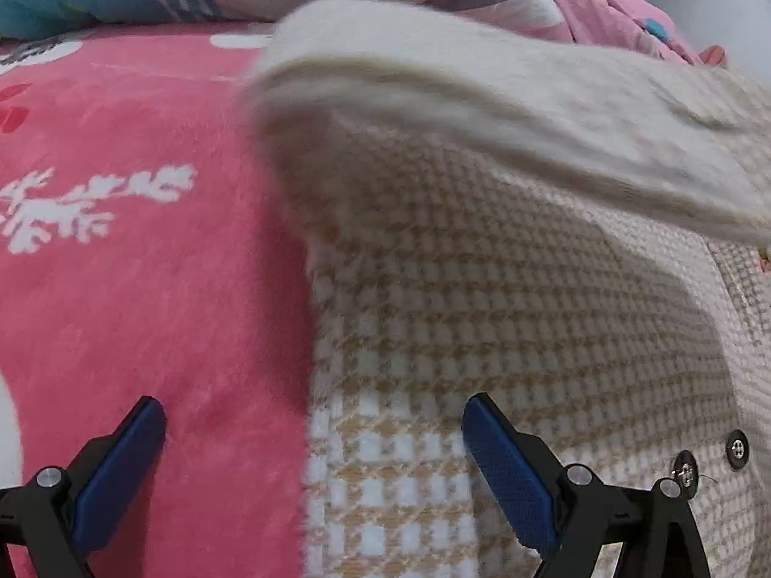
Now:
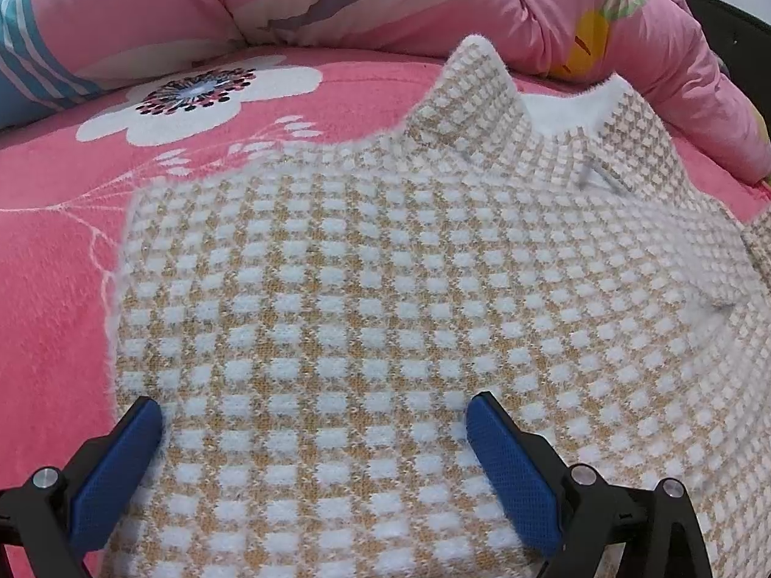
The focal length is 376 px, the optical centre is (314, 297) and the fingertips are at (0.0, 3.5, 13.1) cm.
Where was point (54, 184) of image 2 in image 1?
[206, 66]
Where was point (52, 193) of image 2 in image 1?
[208, 70]
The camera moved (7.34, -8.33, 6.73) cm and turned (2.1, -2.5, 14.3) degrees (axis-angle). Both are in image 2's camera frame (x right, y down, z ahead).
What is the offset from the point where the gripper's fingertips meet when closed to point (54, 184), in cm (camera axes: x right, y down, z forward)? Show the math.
In image 1: (206, 66)
Lens distortion: too large to triangulate
Depth by eye: about 23.7 cm
Right of the camera: about -20.8 cm
Down from the camera: about -9.0 cm
Offset = (right, down, depth) - fingertips = (-20.8, -9.0, 23.7) - (0.0, 3.5, 13.1) = (-20.8, -12.5, 10.6) cm
Is that point where the fingertips would close? no
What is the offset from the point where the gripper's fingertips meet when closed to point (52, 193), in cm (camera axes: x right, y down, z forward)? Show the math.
In image 1: (208, 70)
Lens distortion: too large to triangulate
Depth by eye: about 22.5 cm
Right of the camera: about -19.9 cm
Down from the camera: about -7.8 cm
Offset = (right, down, depth) - fingertips = (-19.9, -7.8, 22.5) - (0.0, 3.5, 13.1) = (-19.9, -11.3, 9.4) cm
Is that point where the fingertips would close? no
